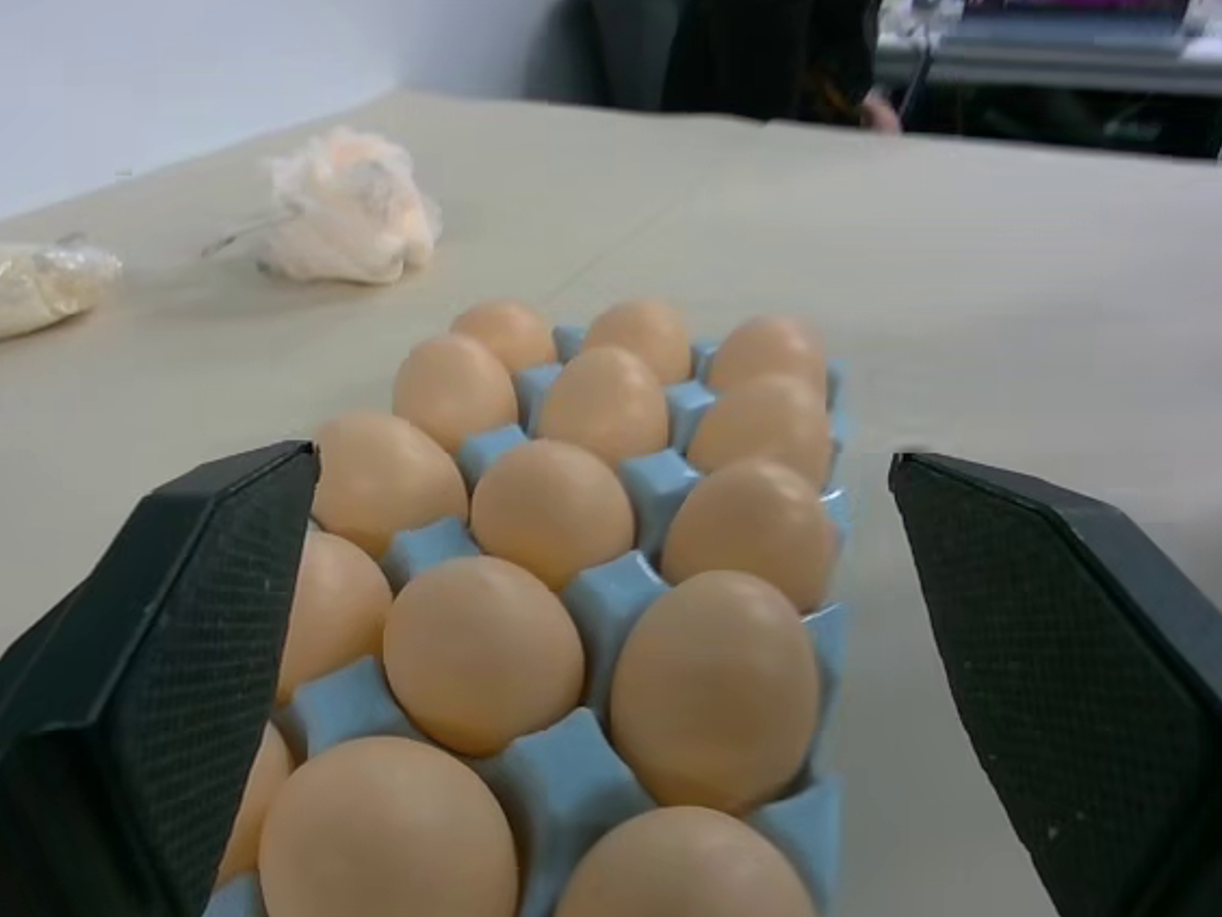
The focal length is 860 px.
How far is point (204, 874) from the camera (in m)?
0.071
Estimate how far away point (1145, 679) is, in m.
0.062
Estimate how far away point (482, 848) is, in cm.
13.6
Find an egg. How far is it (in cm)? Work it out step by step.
Position in the image: (386, 842)
Endpoints: (263, 837), (512, 837)
Size in pixels = 512 − 263 = 249 px
Actual size ≈ 4.0 cm
Distance from the camera = focal length × actual size / size in pixels = 860 × 4.0 / 249 = 13.8 cm
